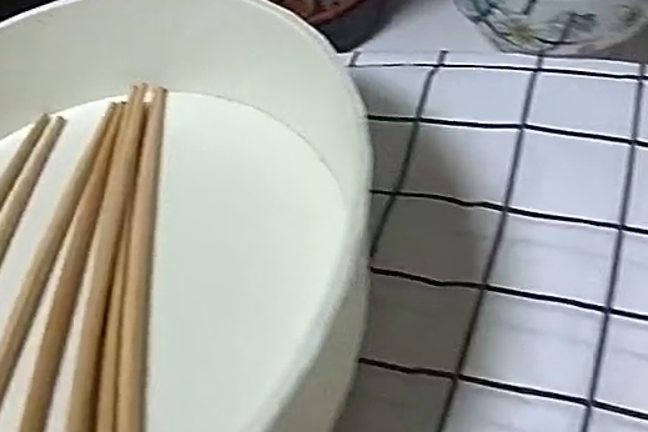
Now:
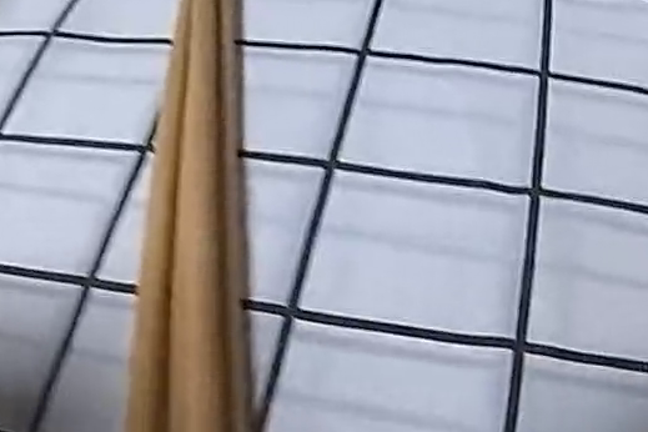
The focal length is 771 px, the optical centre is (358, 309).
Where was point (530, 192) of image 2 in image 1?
out of view
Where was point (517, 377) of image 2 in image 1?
out of view
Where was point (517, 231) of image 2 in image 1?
out of view
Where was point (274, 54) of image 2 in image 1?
out of view
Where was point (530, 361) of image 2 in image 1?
out of view
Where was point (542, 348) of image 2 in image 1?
out of view
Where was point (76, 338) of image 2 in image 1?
out of view
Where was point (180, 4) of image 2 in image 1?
out of view
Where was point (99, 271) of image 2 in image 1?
out of view
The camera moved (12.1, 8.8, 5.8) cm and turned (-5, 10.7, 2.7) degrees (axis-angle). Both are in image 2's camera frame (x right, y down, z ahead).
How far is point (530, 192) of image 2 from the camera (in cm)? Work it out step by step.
In image 1: out of view, so can't triangulate
Depth: about 17.0 cm
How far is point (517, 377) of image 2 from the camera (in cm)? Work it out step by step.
In image 1: out of view, so can't triangulate
Depth: about 14.9 cm
